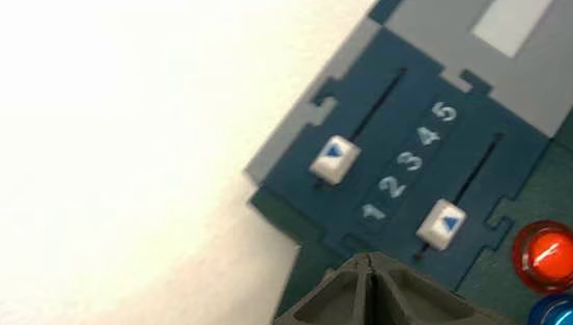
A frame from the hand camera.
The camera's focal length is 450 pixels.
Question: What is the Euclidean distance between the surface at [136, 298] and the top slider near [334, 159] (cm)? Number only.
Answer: 17.1

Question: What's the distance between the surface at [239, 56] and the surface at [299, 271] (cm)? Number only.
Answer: 17.8

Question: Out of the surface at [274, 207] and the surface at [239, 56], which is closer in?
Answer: surface at [274, 207]

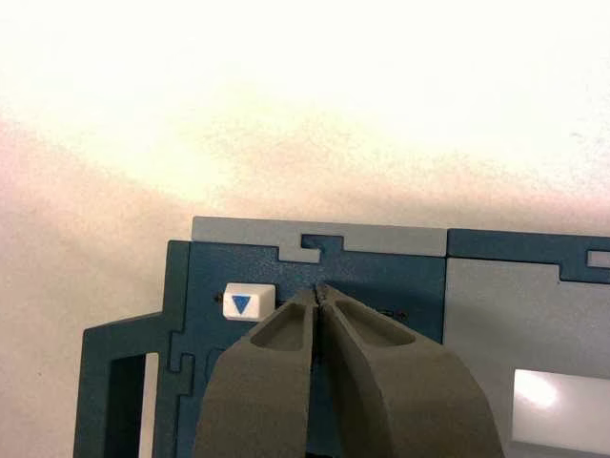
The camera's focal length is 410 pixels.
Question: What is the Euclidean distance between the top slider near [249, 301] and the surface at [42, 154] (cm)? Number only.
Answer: 23.1

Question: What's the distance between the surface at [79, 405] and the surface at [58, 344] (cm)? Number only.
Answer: 12.5

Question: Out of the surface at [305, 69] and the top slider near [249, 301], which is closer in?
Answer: top slider near [249, 301]

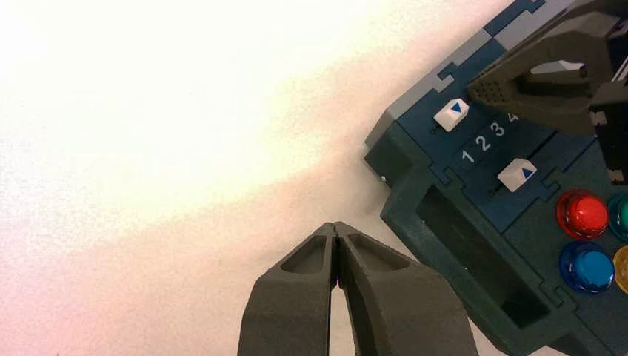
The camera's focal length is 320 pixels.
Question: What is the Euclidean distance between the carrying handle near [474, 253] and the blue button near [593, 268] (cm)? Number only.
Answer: 6.5

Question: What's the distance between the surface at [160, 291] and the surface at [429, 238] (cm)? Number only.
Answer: 22.2

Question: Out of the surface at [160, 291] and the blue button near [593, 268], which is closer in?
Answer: blue button near [593, 268]

